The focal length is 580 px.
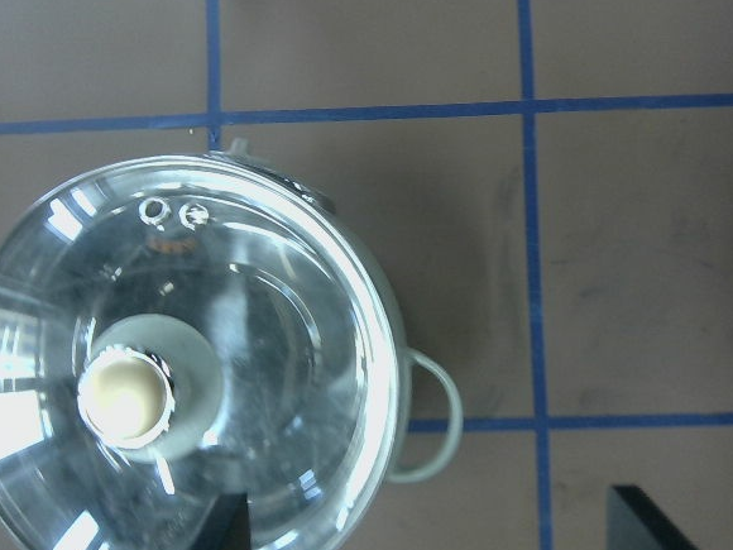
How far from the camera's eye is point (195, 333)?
31.0cm

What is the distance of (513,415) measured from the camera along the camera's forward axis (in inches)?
17.57

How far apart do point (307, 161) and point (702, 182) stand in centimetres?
30.5

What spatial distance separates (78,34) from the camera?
47.4cm

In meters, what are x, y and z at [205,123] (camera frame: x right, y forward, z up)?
(-0.127, 0.466, 0.120)

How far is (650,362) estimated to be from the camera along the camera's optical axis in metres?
0.441

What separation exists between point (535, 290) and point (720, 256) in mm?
144

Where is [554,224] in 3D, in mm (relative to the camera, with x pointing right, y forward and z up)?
(145, 448, 39)

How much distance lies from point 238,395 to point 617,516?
25.8cm

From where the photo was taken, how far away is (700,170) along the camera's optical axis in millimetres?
442

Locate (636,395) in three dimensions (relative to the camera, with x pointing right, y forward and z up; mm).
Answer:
(207, 441, -92)

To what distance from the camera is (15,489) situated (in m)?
0.335

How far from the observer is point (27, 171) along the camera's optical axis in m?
0.475

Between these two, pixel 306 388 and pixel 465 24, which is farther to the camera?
pixel 465 24

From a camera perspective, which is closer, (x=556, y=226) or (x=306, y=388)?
(x=306, y=388)

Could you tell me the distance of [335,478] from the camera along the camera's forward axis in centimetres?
31.3

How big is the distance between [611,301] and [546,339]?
57 millimetres

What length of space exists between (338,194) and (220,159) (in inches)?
5.88

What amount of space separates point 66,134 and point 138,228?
0.580ft

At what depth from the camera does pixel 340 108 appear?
18.07 inches
